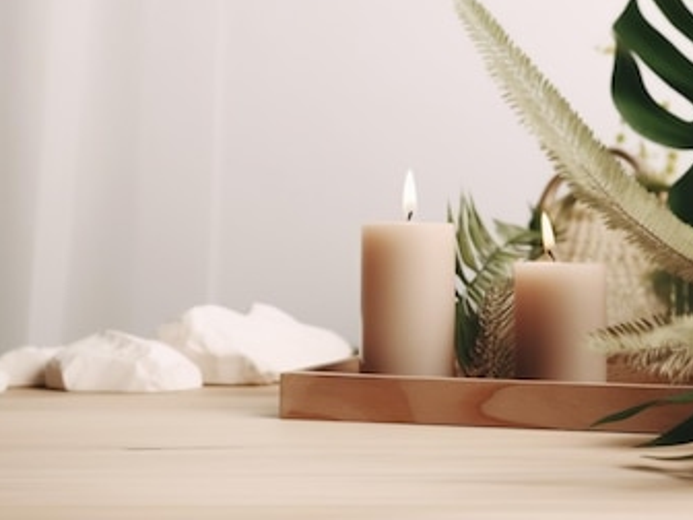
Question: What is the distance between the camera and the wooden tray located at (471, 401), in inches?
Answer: Maybe 62.7 inches.

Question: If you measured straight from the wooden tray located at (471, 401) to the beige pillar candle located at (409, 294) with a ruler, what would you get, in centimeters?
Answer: Close to 11.0 centimeters.

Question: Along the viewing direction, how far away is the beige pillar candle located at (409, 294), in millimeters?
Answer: It's roughly 1636 millimeters from the lens.

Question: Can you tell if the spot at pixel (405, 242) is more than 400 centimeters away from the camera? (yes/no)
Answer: No

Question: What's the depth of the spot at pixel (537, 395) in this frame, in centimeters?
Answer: Roughly 156.7 centimeters.

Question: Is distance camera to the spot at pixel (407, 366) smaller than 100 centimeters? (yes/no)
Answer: No

